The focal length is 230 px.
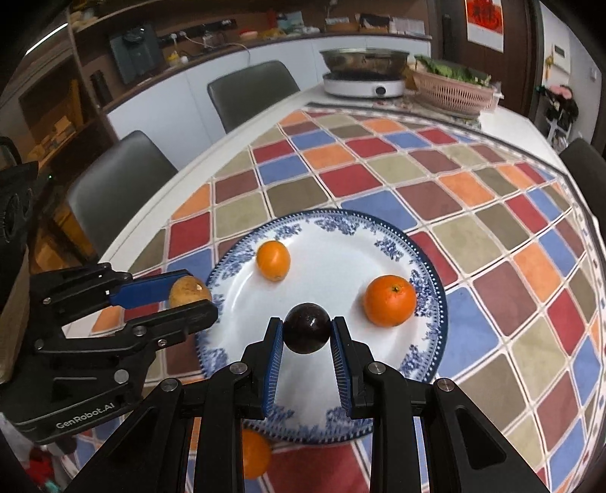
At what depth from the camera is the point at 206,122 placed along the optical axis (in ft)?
2.845

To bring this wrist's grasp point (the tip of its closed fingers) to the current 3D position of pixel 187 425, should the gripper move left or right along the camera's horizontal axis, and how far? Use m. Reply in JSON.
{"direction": "left", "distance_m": 0.041}

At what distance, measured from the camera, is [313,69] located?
51.89 inches

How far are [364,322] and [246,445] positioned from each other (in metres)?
0.129

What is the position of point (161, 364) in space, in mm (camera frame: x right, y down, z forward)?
(-145, 102, 184)

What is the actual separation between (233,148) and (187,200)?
0.164 metres

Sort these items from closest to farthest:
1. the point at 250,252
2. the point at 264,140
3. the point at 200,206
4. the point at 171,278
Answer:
the point at 171,278
the point at 250,252
the point at 200,206
the point at 264,140

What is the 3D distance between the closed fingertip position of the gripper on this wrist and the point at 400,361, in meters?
0.081

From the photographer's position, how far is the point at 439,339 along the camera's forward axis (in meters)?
0.148

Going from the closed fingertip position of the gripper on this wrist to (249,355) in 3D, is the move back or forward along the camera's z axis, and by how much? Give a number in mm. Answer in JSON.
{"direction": "back", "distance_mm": 42}

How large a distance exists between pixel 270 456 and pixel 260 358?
117 mm

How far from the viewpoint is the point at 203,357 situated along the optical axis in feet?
0.562

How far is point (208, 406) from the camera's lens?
56 mm

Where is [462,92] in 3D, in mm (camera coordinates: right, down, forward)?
(356, -385, 335)

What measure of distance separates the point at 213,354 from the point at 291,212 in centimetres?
17.8

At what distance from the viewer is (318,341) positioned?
0.111 m

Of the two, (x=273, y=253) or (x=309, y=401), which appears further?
(x=273, y=253)

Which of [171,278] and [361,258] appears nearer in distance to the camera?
[171,278]

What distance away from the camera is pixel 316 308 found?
11.6cm

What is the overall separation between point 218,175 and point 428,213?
33.4 centimetres

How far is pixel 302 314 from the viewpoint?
112 mm

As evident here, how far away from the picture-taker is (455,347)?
154mm

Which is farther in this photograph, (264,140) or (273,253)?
(264,140)

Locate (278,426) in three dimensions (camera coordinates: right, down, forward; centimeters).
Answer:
(-1.9, 11.6, 13.4)

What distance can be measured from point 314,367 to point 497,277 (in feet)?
0.655

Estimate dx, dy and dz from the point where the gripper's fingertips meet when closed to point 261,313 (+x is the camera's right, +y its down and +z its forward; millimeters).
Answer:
(-41, 9, 71)

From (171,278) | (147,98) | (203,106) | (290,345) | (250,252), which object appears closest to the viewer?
(290,345)
